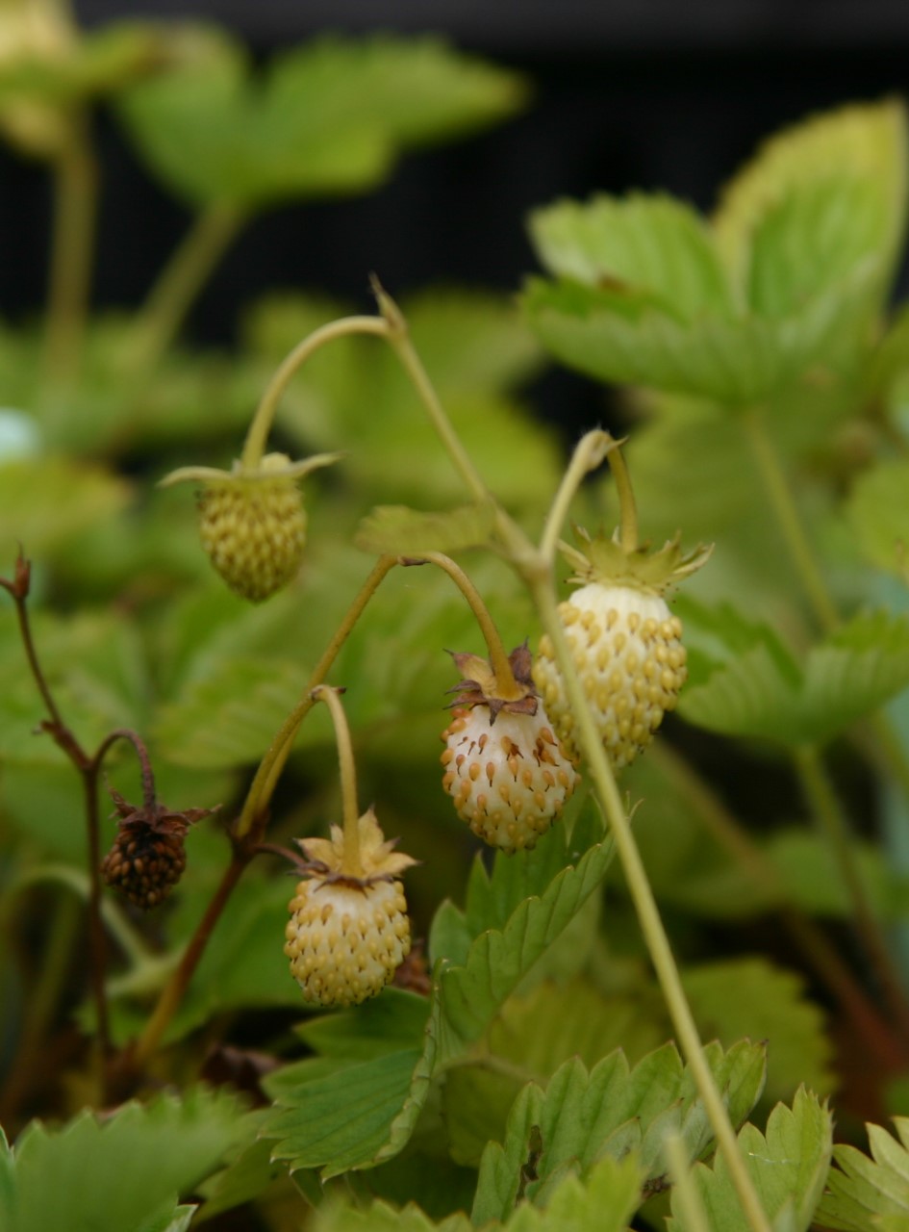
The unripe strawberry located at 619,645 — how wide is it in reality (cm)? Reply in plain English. Edge to edge, the unripe strawberry located at 619,645 spans 1.0 cm.
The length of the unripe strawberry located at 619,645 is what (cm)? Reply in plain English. Judging from the image, the unripe strawberry located at 619,645 is about 1.6 cm long.
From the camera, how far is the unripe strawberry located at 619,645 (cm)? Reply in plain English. The distance between the camera and the unripe strawberry located at 619,645 comes out to 16.1 cm.
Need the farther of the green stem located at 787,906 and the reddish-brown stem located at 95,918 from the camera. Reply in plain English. Between the green stem located at 787,906 and the reddish-brown stem located at 95,918, the one lying at greater depth is the green stem.
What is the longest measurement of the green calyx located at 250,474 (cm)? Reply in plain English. The object referred to as the green calyx located at 250,474 is roughly 1.4 cm long.
